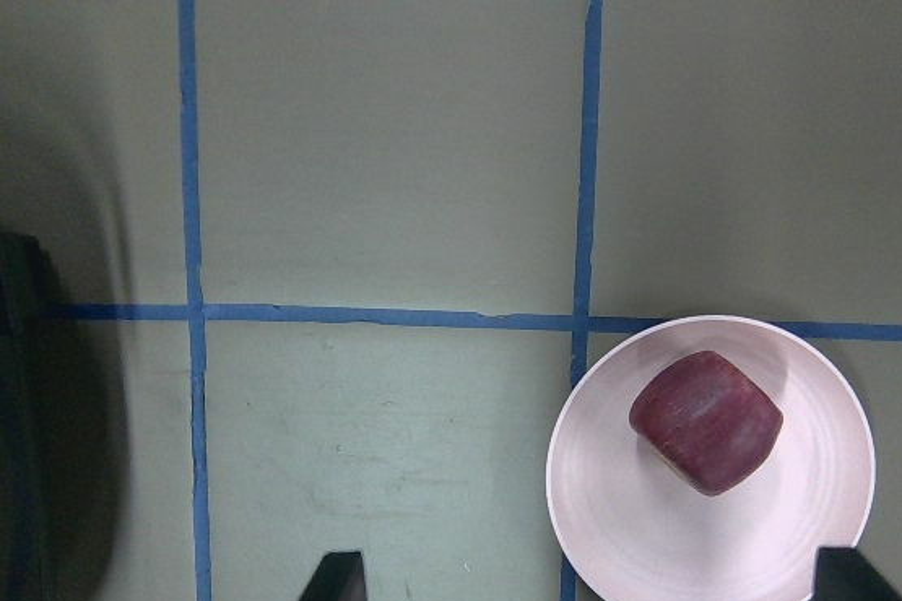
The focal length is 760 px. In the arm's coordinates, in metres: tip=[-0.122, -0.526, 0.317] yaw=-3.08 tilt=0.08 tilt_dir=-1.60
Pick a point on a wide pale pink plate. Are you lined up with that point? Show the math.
Wide pale pink plate: at (642, 561)
Where the gripper would land: (560, 381)
Error right in the image ≈ 0.052 m
Error up in the image ≈ -0.116 m
Image right, in the arm's axes = (cos(yaw), sin(yaw)) = (cos(-3.08), sin(-3.08)) = (-0.998, -0.062)
Image up, in the arm's axes = (-sin(yaw), cos(yaw)) = (0.062, -0.998)
Move = error right × image right + error up × image up = 0.052 × (-0.998, -0.062) + (-0.116) × (0.062, -0.998) = (-0.059, 0.113) m
Goal = tip + move = (-0.122, -0.526) + (-0.059, 0.113) = (-0.181, -0.413) m
Distance to move = √((-0.059)² + 0.113²) = 0.127 m
Lined up (within 0.02 m)? 0.127 ≥ 0.02, so no
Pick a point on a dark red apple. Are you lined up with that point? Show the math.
Dark red apple: at (706, 421)
Where the gripper would land: (560, 381)
Error right in the image ≈ 0.076 m
Error up in the image ≈ -0.013 m
Image right, in the arm's axes = (cos(yaw), sin(yaw)) = (cos(-3.08), sin(-3.08)) = (-0.998, -0.062)
Image up, in the arm's axes = (-sin(yaw), cos(yaw)) = (0.062, -0.998)
Move = error right × image right + error up × image up = 0.076 × (-0.998, -0.062) + (-0.013) × (0.062, -0.998) = (-0.077, 0.008) m
Goal = tip + move = (-0.122, -0.526) + (-0.077, 0.008) = (-0.199, -0.518) m
Distance to move = √((-0.077)² + 0.008²) = 0.077 m
Lined up (within 0.02 m)? 0.077 ≥ 0.02, so no
